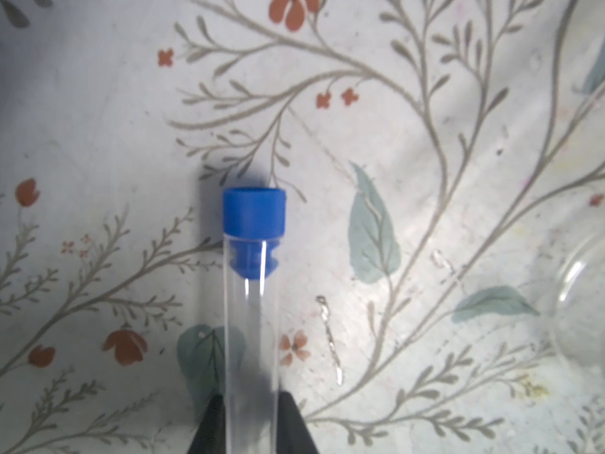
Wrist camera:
pixel (343,49) distance from viewpoint = 3.2 in
direct distance pixel (573,169)–pixel (216,376) = 4.6 in
camera-nearest of pixel (303,450) and pixel (216,376) = Pixel (303,450)
spatial distance pixel (376,220) to pixel (303,450) = 2.3 in
camera-to-pixel (20,413) distance = 3.1 in
